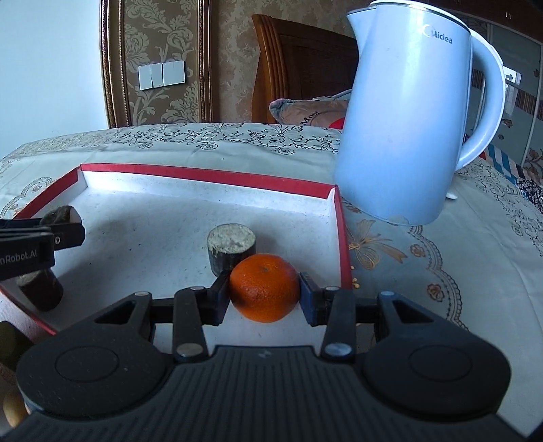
Along the viewing direction, how far away is the point at column 334, row 229, in centimeters? Answer: Its depth is about 20.4 centimetres.
The pale blue Midea kettle at column 407, row 119 is less than 40 centimetres from camera, true? (yes/no) Answer: yes
Pick the farther one: the orange tangerine at column 265, row 287 or the point at column 205, row 164. Answer: The point at column 205, row 164 is deeper.
How much distance separates the camera from the point at column 74, row 176, in centimeters? Answer: 25.3 centimetres, roughly.
The point at column 313, row 85 or the point at column 131, row 268: which one is farther away from the camera? Answer: The point at column 313, row 85.
whether the point at column 281, row 228 is farther from the viewer than the point at column 56, row 303
(yes/no) Answer: yes
I'd like to know the distance between the pale blue Midea kettle at column 407, row 119 and the orange tangerine at column 265, row 287. Measure in centimeters. Answer: Around 19.9 centimetres, point to point.
Find the distance between the point at column 281, row 228 and the point at column 205, row 164. Measure in centimeters. Answer: 16.6 centimetres or so.
